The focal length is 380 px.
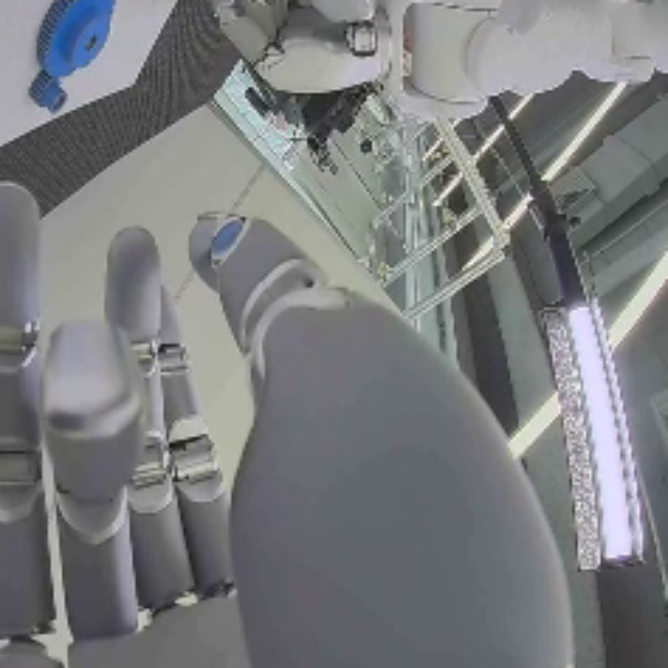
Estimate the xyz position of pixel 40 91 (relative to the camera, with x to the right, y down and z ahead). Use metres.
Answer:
(-0.189, -0.138, 0.186)

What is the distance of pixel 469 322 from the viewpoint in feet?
8.425

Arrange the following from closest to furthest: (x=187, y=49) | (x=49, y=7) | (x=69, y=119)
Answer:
(x=49, y=7) < (x=69, y=119) < (x=187, y=49)

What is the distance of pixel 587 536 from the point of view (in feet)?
1.556

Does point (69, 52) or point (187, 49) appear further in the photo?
point (187, 49)

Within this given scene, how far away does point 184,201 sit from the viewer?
87.3 cm

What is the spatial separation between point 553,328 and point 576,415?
132 millimetres

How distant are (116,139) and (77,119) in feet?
0.497

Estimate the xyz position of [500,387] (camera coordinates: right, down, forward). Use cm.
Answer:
(100.8, 24.3, 220.0)

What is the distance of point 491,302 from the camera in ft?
8.414

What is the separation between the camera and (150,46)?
316mm

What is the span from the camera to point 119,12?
0.735 ft

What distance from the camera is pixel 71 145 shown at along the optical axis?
0.309 metres

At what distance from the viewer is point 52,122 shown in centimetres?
24.4

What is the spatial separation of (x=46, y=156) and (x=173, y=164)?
649 millimetres

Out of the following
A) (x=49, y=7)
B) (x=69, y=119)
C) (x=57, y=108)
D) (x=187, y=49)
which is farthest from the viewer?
(x=187, y=49)

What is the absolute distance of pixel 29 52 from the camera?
0.162 meters

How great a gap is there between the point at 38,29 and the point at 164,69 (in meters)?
0.271

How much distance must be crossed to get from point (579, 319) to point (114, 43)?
28.51 inches

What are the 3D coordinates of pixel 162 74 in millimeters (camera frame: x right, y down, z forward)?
(-204, -267, 405)

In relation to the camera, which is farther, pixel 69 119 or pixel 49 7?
pixel 69 119

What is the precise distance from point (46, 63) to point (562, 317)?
29.31 inches

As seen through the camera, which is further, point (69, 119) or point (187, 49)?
point (187, 49)
